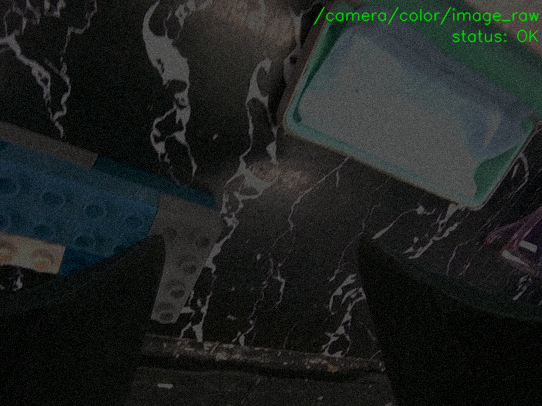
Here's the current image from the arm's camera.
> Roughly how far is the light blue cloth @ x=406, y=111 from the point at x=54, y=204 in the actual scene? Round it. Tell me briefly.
Roughly 18 cm in a straight line.
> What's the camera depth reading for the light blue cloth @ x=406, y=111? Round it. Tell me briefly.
Approximately 19 cm.
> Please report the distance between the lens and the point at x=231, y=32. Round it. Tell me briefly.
Approximately 16 cm.
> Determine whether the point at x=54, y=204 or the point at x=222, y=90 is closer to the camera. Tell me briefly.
Going with the point at x=54, y=204.
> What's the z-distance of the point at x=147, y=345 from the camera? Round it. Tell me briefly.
Roughly 24 cm from the viewpoint.
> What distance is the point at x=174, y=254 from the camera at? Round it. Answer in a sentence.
The point at x=174, y=254 sits about 16 cm away.
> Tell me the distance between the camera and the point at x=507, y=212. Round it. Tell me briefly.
26 cm.
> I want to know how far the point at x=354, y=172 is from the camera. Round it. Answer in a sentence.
I'd say 21 cm.
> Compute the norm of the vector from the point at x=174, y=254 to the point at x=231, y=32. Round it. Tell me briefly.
About 11 cm.
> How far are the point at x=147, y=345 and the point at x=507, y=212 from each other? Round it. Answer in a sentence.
It's about 29 cm.
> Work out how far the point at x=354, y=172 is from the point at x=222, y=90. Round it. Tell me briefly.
Close to 10 cm.
